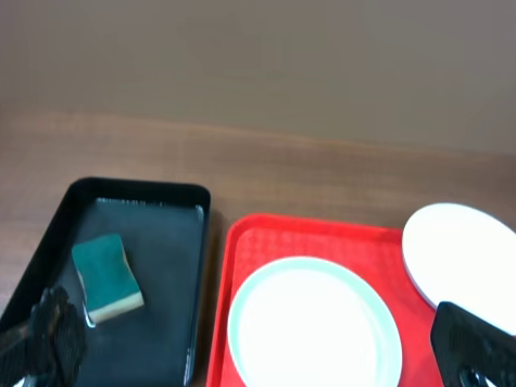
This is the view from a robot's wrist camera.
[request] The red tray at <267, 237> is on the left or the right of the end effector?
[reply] right
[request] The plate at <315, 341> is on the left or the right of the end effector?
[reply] right
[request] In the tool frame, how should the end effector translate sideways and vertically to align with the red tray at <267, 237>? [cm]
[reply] right 1.3; down 18.7
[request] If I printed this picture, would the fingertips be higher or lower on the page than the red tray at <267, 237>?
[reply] Lower.
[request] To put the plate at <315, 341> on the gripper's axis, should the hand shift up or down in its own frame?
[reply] down
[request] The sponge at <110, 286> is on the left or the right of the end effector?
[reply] left
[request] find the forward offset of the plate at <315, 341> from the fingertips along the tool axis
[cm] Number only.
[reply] 20.3
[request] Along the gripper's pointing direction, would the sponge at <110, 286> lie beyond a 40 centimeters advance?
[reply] No.
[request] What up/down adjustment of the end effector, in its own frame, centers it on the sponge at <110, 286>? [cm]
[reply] down 17.6
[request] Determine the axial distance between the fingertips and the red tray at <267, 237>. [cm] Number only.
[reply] 33.4
